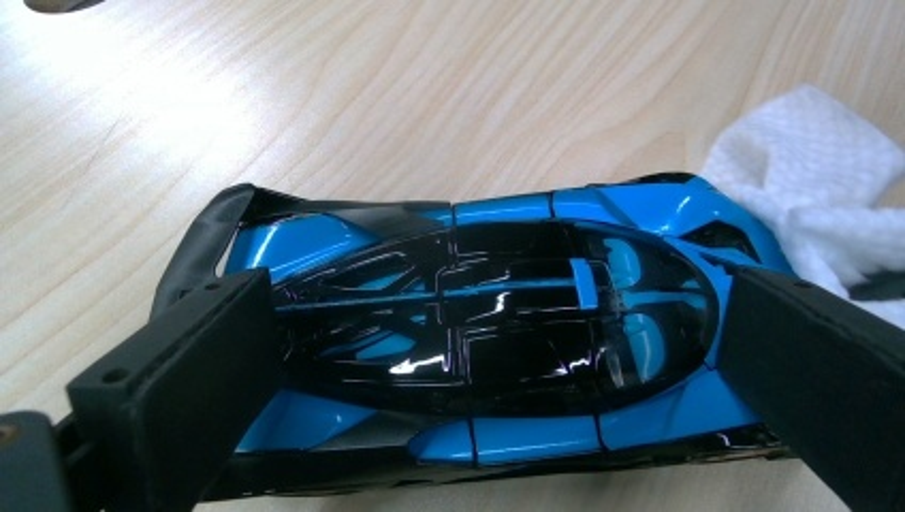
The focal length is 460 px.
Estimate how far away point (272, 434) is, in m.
0.08
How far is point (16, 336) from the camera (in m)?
0.13
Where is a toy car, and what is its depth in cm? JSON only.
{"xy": [500, 325], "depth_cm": 9.2}
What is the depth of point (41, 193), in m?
0.16
